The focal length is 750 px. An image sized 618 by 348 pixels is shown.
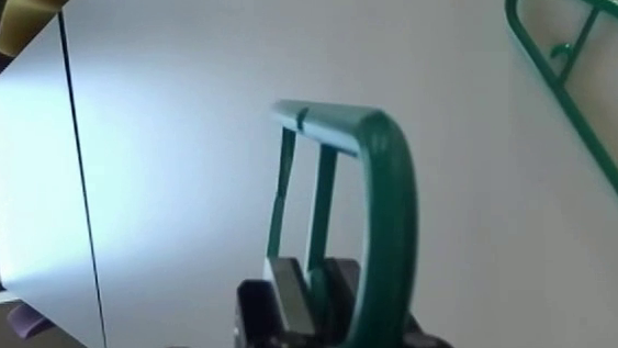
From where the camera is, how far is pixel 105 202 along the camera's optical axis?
54.42 inches

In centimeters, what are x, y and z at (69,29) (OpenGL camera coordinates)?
(-46.5, 28.5, -142.7)

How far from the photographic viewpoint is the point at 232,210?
918 millimetres

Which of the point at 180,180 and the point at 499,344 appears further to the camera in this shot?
the point at 180,180

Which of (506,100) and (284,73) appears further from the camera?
(284,73)

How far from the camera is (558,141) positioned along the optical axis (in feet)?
1.668

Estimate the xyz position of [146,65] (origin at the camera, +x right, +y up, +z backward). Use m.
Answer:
(-0.242, 0.163, -1.105)

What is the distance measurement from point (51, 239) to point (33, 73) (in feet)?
1.409

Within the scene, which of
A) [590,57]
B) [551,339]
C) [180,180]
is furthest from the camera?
[180,180]

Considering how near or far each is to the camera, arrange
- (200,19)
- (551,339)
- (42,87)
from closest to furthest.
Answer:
(551,339) → (200,19) → (42,87)

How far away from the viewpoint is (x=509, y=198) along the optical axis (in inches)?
21.52

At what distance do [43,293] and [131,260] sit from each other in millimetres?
904

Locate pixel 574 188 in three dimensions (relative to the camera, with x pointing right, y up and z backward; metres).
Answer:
(0.159, -0.010, -0.503)

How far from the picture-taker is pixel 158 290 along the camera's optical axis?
1.189 metres

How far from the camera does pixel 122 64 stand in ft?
3.941

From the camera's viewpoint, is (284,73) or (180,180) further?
(180,180)

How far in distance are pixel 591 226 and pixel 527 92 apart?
9.4cm

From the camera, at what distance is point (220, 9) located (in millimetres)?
877

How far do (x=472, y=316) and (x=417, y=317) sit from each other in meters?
0.062

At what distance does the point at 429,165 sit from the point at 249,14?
1.018 ft

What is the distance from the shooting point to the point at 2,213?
2502 millimetres

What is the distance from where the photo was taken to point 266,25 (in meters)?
0.794

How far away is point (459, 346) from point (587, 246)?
0.147 metres
